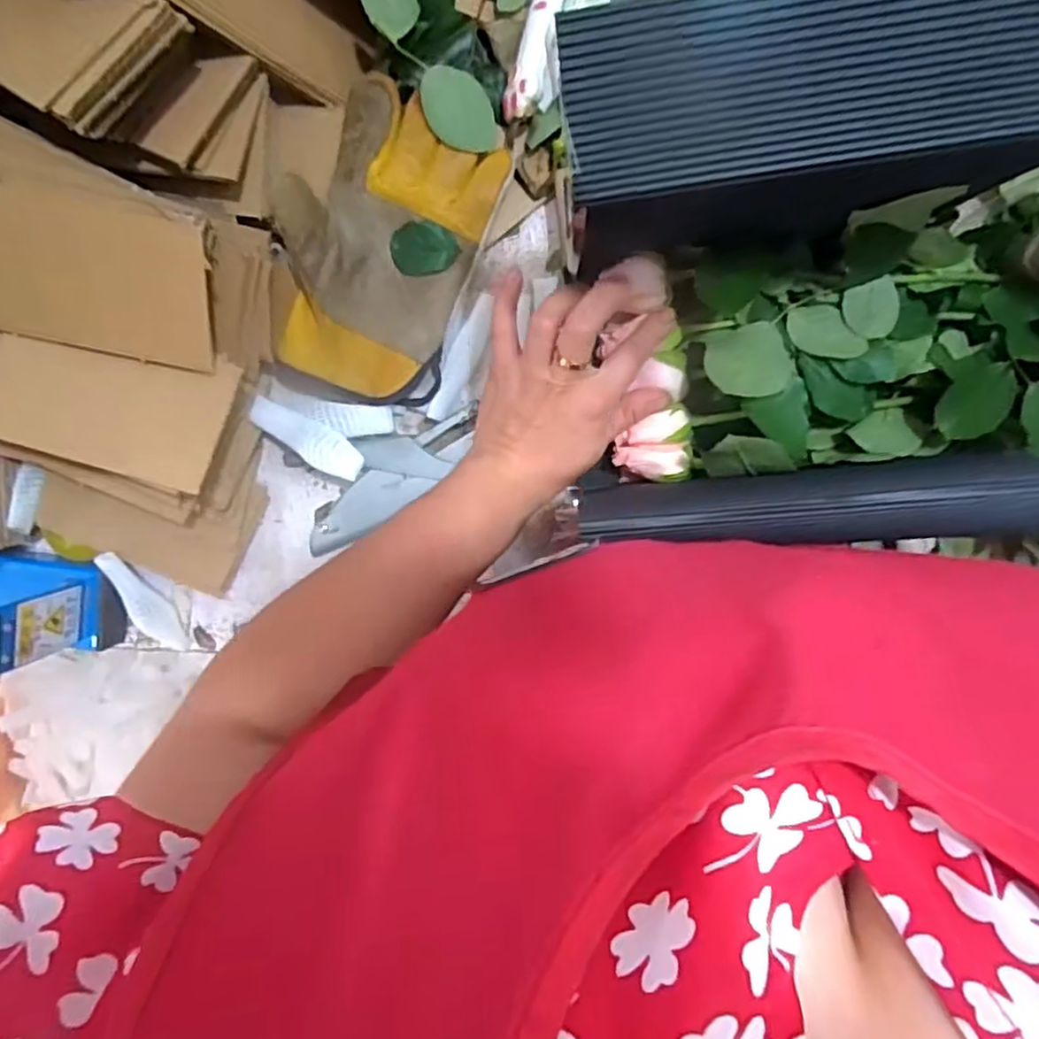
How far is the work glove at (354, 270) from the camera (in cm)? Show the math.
Opposite edges: (417, 99), (308, 377)
Real size ~ 18.4 cm
Size in the image = sqrt((417 - 308)**2 + (377 - 99)**2) = 299 px
Focal length ~ 690 px
Depth = focal length * real size / size in the image = 690 * 18.4 / 299 = 42.5 cm
